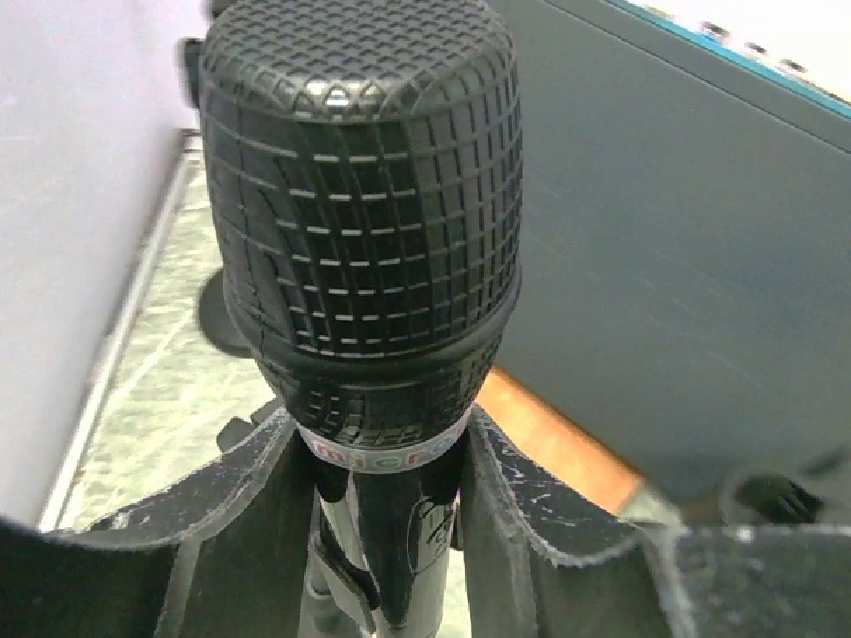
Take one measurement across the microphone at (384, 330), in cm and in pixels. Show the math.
Real size ≈ 4.1 cm
Opposite edges: (240, 330), (502, 330)
Size in the image = 502 - 240 = 262 px
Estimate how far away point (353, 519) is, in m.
0.13
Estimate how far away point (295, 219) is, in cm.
7.5
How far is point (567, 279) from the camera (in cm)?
47.6
